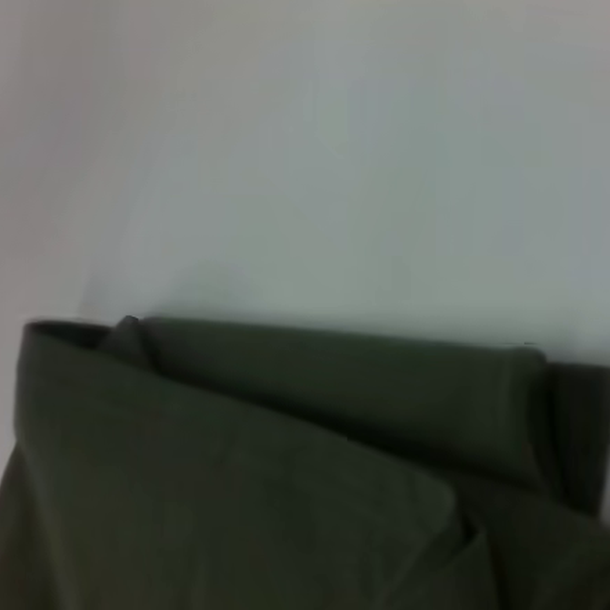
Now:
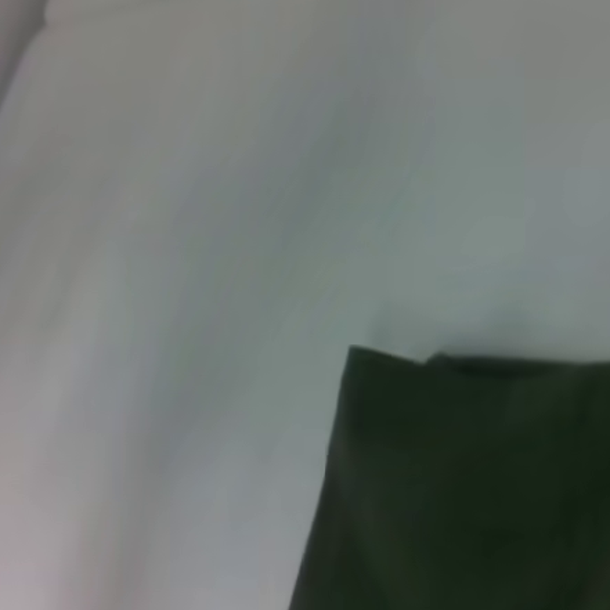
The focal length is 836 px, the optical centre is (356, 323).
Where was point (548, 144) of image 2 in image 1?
[195, 96]
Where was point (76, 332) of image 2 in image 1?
out of view
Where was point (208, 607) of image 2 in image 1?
out of view
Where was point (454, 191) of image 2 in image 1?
[120, 151]
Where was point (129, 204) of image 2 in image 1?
out of view
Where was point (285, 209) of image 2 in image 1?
out of view
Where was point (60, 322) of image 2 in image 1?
out of view
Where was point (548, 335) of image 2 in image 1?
[201, 274]
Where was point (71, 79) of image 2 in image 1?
out of view
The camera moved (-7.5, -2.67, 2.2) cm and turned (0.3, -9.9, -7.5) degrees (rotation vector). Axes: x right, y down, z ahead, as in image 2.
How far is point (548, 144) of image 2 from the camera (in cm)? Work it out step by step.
In image 1: (195, 96)
Lens distortion: small
With the camera's turn undone = (195, 96) rotated by (-0.3, 9.9, 7.5) degrees = (371, 95)
Parallax in x = 371 - 548 = -177 px
Pixels from centre = 371 - 356 = 15 px
Depth = (focal length × move right - pixels from centre × move ahead) / parallax = (836 × (-7.5) - 15 × 2.2) / (-177) = (-6270 - 33) / (-177) = -6303 / (-177) = 35.6 cm
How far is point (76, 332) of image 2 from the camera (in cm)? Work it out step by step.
In image 1: out of view, so can't triangulate
Estimated depth ≈ 57.8 cm
